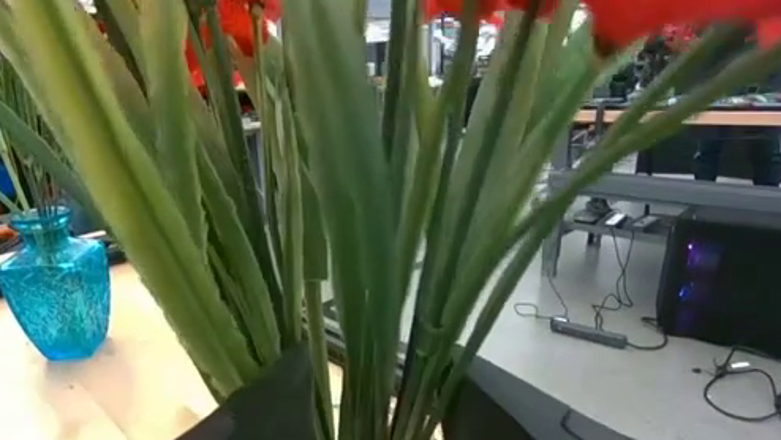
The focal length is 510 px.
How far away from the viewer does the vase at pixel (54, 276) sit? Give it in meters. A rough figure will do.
Approximately 0.41 m.
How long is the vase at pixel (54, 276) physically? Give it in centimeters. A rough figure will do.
Probably 13 cm.
